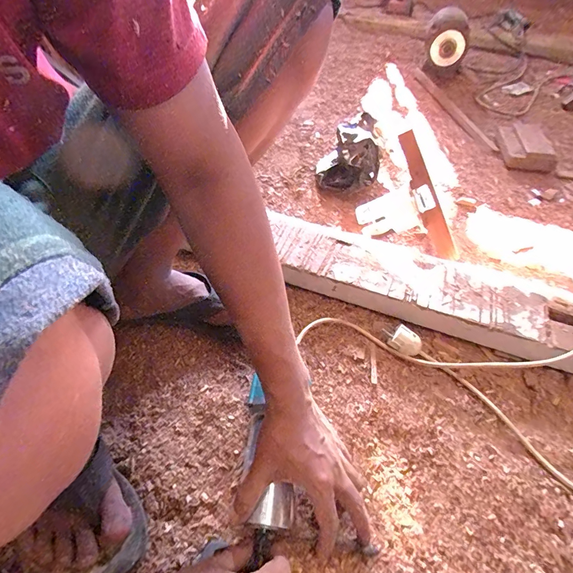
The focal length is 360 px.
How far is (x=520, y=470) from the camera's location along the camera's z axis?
444 mm

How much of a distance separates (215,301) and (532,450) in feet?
1.548

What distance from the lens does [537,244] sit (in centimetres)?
74.8

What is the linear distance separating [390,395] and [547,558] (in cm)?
22.6

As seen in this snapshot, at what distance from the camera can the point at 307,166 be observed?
0.923 meters

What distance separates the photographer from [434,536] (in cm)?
39.5

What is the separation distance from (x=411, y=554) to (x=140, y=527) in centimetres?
28.9

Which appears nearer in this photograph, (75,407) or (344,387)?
(75,407)

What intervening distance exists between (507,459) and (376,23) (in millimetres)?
2291

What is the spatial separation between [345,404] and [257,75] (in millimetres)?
408

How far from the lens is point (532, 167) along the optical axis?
93.4cm

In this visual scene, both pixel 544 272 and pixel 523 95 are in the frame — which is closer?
pixel 544 272

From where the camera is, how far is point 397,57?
170.6cm

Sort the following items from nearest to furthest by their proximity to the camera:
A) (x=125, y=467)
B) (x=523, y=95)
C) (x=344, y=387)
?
(x=125, y=467) → (x=344, y=387) → (x=523, y=95)

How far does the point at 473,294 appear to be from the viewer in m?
0.559

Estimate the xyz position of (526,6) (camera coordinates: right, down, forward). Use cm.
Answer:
(129.9, -151.6, 194.2)

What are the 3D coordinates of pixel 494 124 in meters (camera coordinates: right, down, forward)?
(0.682, -0.531, 1.176)

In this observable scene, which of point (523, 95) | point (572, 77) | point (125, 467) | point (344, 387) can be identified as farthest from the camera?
point (572, 77)

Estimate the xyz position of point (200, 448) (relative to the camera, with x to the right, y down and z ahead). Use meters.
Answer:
(-0.108, 0.204, 0.451)

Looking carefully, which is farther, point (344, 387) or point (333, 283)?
point (333, 283)

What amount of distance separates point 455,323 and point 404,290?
0.088 meters

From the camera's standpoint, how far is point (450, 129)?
1195 millimetres

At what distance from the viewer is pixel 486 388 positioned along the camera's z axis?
0.510 metres
